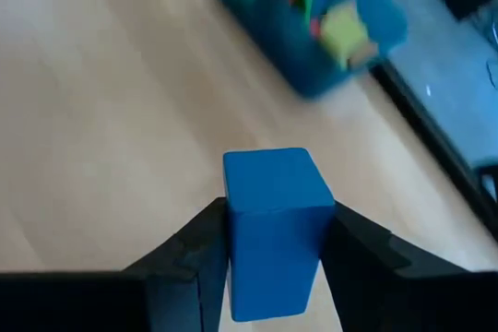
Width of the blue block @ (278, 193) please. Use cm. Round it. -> 3 centimetres.
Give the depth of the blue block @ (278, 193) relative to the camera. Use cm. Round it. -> 9 centimetres.
